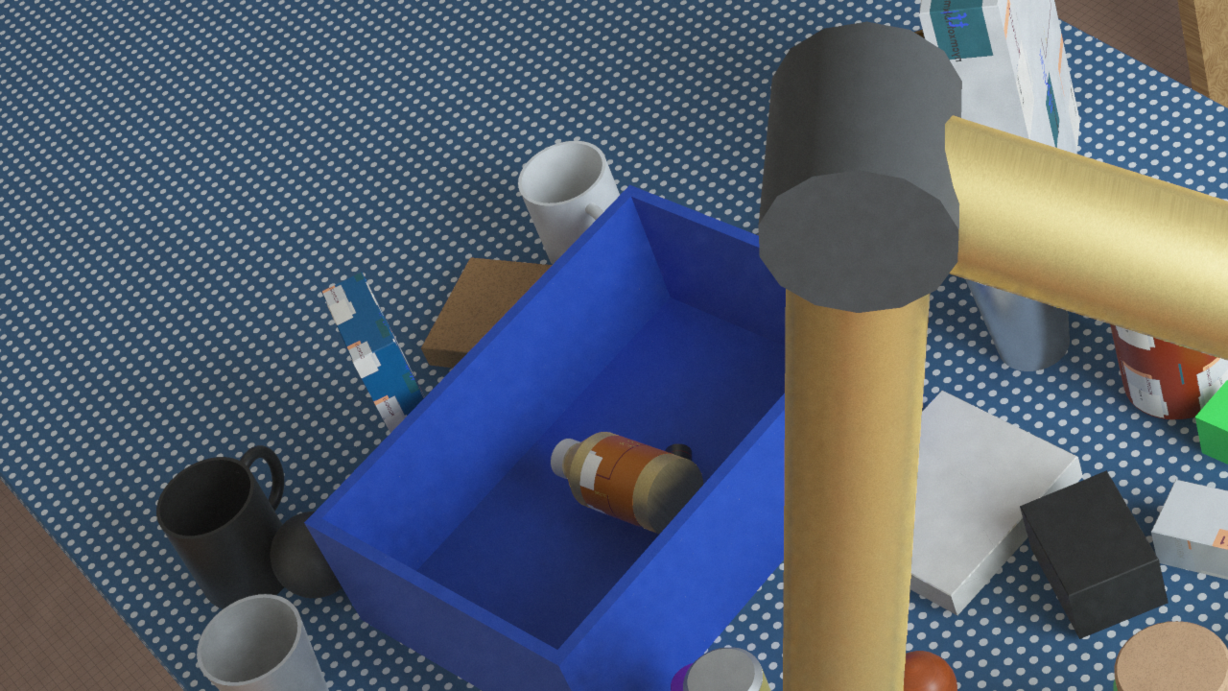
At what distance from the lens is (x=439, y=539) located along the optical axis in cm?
198.9

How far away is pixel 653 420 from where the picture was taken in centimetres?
201.6

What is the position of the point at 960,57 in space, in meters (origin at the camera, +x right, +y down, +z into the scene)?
(0.245, -0.204, 1.826)

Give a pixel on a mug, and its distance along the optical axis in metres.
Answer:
(237, 544), 1.960 metres

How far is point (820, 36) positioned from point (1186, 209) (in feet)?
0.573

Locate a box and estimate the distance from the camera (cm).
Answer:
(1094, 555), 175.0 cm

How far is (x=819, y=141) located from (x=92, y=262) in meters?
1.385

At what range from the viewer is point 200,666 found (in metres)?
1.850

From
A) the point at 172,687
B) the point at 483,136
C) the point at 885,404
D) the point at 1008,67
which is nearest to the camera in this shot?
the point at 885,404

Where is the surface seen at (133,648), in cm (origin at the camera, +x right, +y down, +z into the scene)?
(-61.0, 38.4, 327.9)

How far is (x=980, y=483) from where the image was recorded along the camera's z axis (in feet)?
6.085

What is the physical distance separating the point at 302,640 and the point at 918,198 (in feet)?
2.922

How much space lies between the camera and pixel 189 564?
6.500ft

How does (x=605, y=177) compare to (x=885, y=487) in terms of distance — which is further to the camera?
(x=605, y=177)

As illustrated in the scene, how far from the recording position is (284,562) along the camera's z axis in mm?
1954

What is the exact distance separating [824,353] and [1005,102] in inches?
28.33

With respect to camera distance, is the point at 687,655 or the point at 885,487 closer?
the point at 885,487

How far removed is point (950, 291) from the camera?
2.024 m

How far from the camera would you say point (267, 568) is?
6.531 feet
